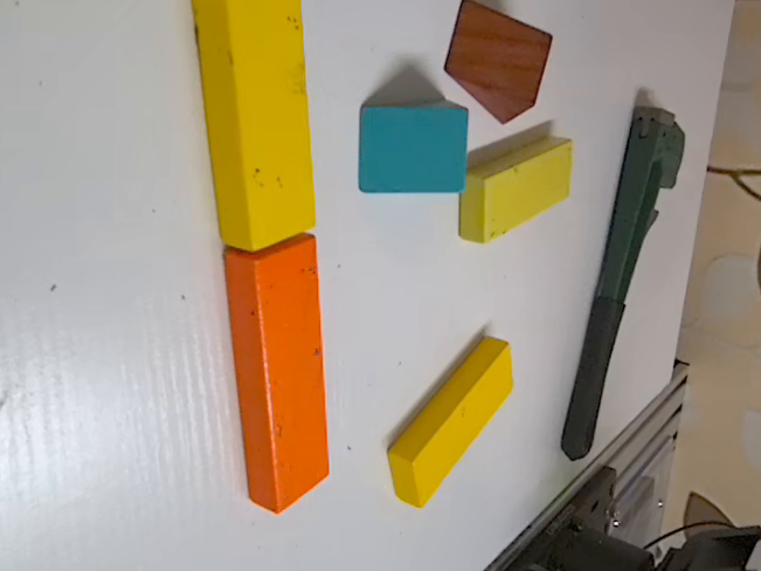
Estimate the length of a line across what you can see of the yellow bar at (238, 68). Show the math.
Real size ≈ 3.1 cm
Opposite edges: (201, 72), (304, 63)
Size in pixels = √((304 - 201)² + (72 - 63)²) = 103 px
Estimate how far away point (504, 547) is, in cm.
49.6
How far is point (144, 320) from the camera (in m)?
0.23
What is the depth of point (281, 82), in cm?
22.9
